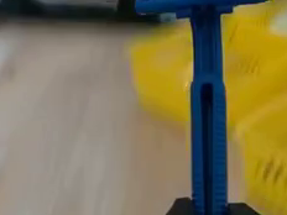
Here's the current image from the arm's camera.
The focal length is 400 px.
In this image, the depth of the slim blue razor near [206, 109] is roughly 10.4 cm.
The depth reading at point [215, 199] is 10.2 cm.
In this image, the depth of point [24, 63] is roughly 44.7 cm.
